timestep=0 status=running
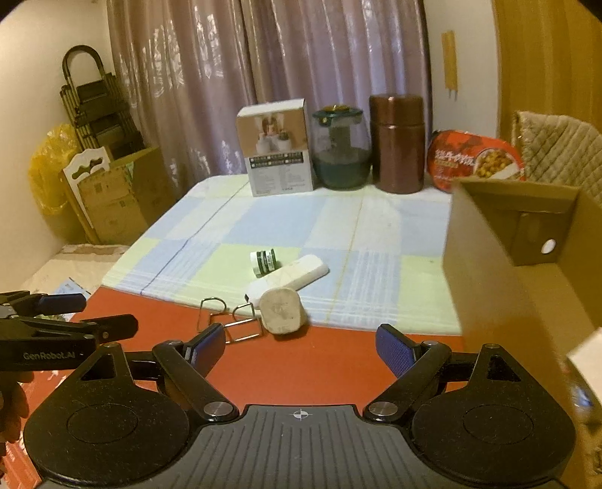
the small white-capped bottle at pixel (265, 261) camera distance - 37.7 cm.
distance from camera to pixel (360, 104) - 121.8 cm.
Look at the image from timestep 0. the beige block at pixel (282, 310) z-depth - 29.6 cm.
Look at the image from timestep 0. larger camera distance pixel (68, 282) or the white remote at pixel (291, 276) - Pixel (68, 282).
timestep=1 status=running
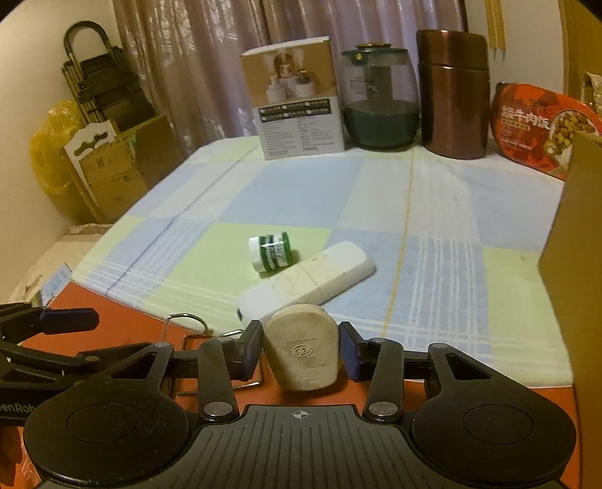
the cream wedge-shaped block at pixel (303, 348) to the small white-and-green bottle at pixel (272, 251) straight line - 11.3 cm.
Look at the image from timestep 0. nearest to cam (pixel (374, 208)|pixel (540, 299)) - Pixel (540, 299).
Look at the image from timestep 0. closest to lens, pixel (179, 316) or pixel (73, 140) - Pixel (179, 316).
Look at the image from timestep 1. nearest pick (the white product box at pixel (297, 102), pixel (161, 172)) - The white product box at pixel (297, 102).
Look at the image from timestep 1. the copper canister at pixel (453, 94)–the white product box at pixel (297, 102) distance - 22.7 cm.
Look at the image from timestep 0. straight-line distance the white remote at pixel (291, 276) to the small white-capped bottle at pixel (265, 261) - 4.5 cm.
